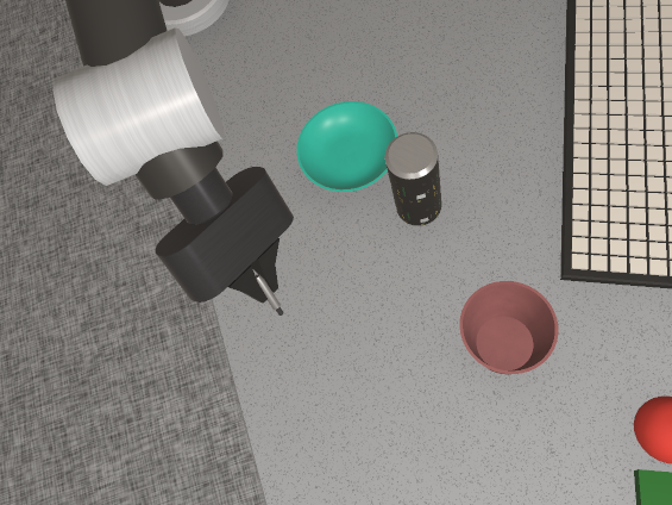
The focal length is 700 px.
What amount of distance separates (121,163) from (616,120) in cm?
55.6

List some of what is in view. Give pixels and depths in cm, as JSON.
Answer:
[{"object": "can", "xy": [414, 178], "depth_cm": 70.0}, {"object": "bowl", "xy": [345, 145], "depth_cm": 87.0}, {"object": "keyboard", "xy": [627, 124], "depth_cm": 80.7}]

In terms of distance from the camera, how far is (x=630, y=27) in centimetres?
84.4

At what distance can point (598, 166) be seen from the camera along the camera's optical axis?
79.3 cm

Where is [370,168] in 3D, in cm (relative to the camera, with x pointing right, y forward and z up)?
(4.2, 85.3, 10.2)

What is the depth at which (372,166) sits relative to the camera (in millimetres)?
854

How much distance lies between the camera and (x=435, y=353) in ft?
2.525

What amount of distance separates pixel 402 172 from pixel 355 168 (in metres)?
0.164

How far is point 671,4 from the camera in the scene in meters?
0.847

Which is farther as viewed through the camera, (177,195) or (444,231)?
(444,231)

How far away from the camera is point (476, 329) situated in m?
0.756

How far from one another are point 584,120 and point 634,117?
0.053 meters

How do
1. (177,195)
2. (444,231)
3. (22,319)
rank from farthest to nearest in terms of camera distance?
1. (22,319)
2. (444,231)
3. (177,195)

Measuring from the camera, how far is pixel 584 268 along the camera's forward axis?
757 mm

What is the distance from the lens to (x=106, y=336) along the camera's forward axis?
5.911ft

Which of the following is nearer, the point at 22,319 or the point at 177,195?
the point at 177,195

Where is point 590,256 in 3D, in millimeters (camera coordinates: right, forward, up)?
(271, 763, -4)

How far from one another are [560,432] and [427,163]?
11.80 inches
